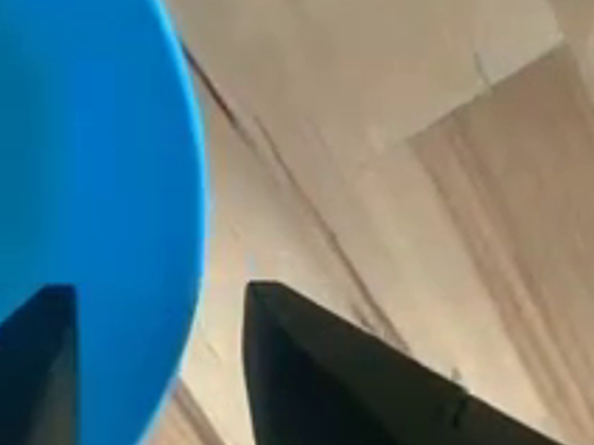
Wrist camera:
Operator: Of pixel column 318, row 107 and pixel column 318, row 443, which is a longer way from the camera?
Robot: Pixel column 318, row 107.
Operator: Distance of pixel column 315, row 74 from the lens? Measure in cm.
Robot: 15.8 centimetres.
Operator: Estimate the camera's range to pixel column 458, row 239. Measure in cm.
Robot: 17.6 centimetres.
Operator: When you look at this photo, can you tell me which of the two, pixel column 382, row 158 or pixel column 63, row 79, is positioned farther away from the camera that took it?
Robot: Pixel column 382, row 158.
Operator: What's the distance to pixel column 295, row 337 from the camera position? Measure in cm.
Robot: 9.1 centimetres.
Operator: need distance pixel column 458, row 239 to pixel column 63, row 79
Measure in cm.
Robot: 7.9 centimetres.
Operator: Measure pixel column 315, row 74 to pixel column 318, row 443, straight line. Measure in cm.
Robot: 8.6 centimetres.
Operator: Let me check the distance from pixel column 295, row 337 to pixel column 318, row 107. Measure in cm.
Robot: 7.6 centimetres.
